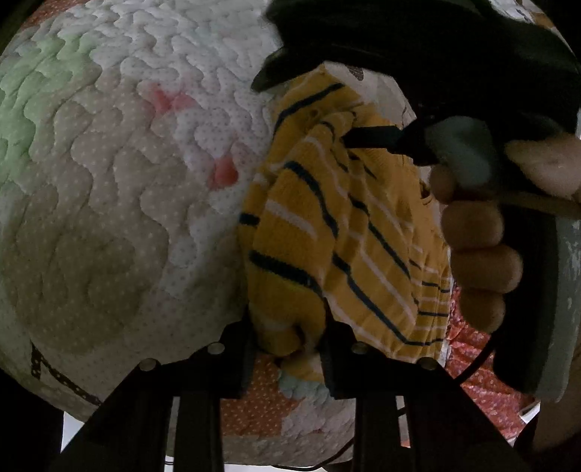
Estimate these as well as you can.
Between the point at <417, 346> and the point at <392, 117>, the greater distance from the camera belongs to the point at <392, 117>.
In this image, the depth of the point at <372, 287> is roughly 16.3cm.
The depth of the point at <192, 192> is 11.2cm.
The point at <288, 309> lies at a distance from the point at <392, 117> of about 36.7cm.
The camera's distance to the point at <130, 256> comes out to 8.8cm.
Between the point at <311, 175> and the point at <288, 309>, the lens is nearest to the point at <288, 309>.
